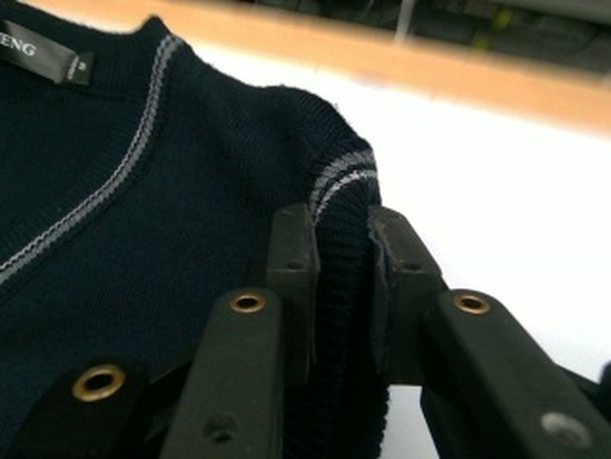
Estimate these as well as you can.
Prompt: Next, the distance between the vest seen at 42,192 and the spot at 298,217. Use a full sentence.
Response: Going straight from the vest seen at 42,192 to the spot at 298,217 covers 0.143 metres.

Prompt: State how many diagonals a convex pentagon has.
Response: A convex pentagon has five diagonals.

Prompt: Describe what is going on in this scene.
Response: A dark gripper with two jaws is pinching the ribbed edge of a dark navy knit garment with light stripes. The garment lies on a white surface with a wood-coloured edge. Beyond that edge, the background is dark and blurry.

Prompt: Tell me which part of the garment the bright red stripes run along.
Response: The stripes on the garment are grey and whitish rather than bright red, and they run along the neckline and near the edge held by the gripper.

